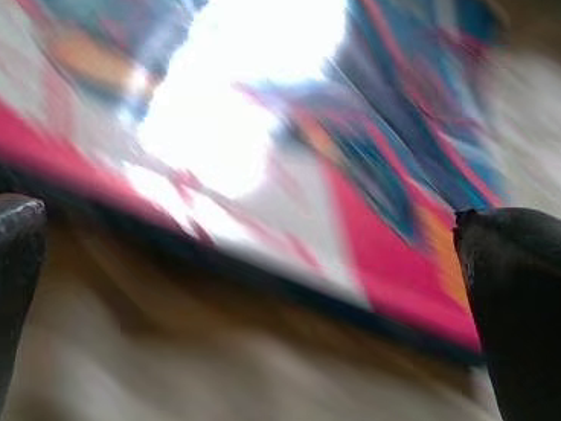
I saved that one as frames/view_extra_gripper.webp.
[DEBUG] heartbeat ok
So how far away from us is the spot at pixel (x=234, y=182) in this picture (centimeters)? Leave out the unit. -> 14.0
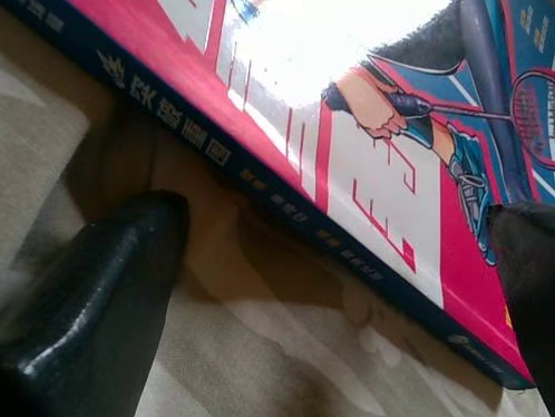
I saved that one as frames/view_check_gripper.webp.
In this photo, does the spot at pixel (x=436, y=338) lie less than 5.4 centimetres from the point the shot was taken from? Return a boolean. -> False
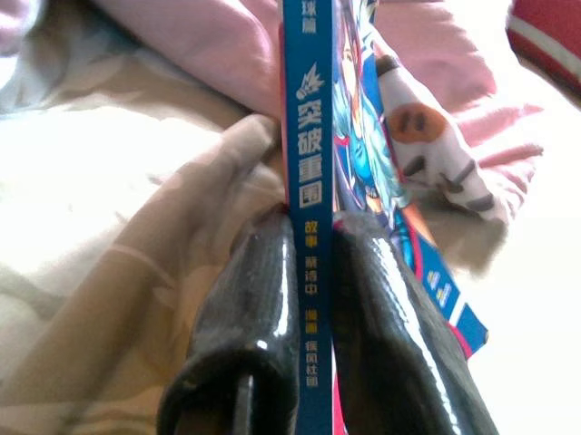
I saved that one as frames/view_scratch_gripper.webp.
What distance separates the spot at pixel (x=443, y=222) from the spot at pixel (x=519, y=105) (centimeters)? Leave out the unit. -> 12.9
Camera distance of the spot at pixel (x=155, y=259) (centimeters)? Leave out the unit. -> 11.8
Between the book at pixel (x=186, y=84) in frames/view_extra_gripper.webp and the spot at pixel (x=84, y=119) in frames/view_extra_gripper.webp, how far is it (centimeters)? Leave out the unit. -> 2.9
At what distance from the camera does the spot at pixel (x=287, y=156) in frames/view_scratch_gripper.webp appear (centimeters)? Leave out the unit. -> 7.7
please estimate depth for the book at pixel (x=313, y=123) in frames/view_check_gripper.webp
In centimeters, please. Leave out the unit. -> 9.8
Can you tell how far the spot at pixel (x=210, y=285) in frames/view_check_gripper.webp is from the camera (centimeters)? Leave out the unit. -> 9.7
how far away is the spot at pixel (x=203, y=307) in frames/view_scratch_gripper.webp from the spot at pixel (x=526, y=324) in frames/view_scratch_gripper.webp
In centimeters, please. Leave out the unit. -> 25.0
